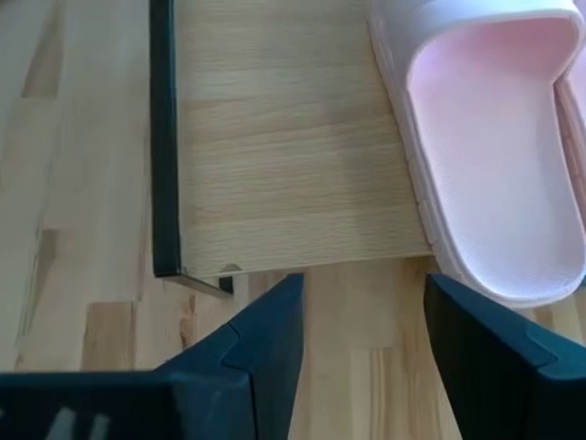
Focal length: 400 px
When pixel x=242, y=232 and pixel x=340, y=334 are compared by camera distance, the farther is pixel x=340, y=334.
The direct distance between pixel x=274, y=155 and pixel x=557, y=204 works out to 149 mm.
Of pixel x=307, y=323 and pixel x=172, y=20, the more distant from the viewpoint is pixel x=307, y=323.
